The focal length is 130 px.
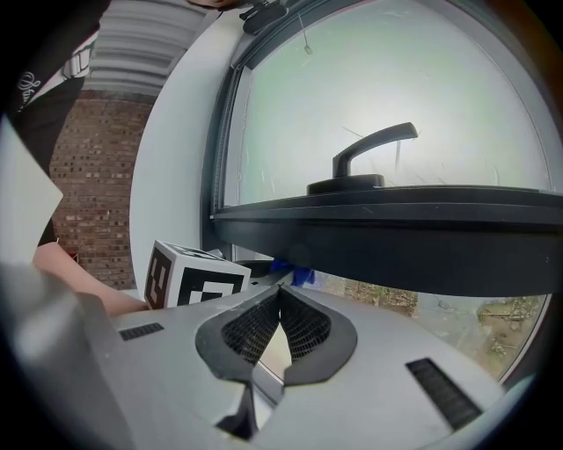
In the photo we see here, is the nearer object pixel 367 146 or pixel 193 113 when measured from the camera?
pixel 367 146

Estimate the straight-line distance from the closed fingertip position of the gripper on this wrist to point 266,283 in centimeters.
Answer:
4.7

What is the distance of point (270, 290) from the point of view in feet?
0.313

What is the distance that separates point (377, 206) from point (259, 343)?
0.502ft

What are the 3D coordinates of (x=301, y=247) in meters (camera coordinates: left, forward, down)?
(-0.028, 0.187, 0.033)

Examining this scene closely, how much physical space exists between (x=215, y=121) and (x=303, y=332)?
2.120 ft

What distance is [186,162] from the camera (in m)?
0.380

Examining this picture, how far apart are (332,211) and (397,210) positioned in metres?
0.066

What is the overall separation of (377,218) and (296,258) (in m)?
0.124

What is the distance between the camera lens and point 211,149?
1.386 ft

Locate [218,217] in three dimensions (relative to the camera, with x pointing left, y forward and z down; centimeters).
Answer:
(19.5, 38.7, -2.0)

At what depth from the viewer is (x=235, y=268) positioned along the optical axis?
0.317 feet

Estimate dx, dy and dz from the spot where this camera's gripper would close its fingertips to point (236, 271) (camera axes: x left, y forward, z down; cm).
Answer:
(2.9, -0.9, -1.6)

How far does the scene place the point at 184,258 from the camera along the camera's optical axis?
0.233 feet

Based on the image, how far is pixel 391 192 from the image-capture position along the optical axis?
0.355ft

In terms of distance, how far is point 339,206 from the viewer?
0.137 metres

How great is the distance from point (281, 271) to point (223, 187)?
364mm

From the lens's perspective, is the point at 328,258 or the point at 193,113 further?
the point at 193,113

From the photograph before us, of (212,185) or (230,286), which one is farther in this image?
(212,185)

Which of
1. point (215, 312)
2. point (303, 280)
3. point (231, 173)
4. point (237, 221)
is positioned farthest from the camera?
point (231, 173)

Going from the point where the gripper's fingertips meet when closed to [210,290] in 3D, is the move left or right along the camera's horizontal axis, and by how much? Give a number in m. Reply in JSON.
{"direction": "left", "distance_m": 0.044}

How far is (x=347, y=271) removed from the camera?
0.140 meters

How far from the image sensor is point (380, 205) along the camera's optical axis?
0.360ft

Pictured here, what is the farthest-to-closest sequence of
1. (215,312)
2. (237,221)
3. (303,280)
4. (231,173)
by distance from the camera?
1. (231,173)
2. (237,221)
3. (303,280)
4. (215,312)

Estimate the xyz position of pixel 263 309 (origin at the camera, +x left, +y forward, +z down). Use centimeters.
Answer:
(1.2, 8.0, 5.8)

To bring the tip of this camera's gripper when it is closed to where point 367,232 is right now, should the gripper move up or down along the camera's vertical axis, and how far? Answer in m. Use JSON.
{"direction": "up", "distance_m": 0.044}

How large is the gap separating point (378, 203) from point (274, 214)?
150mm
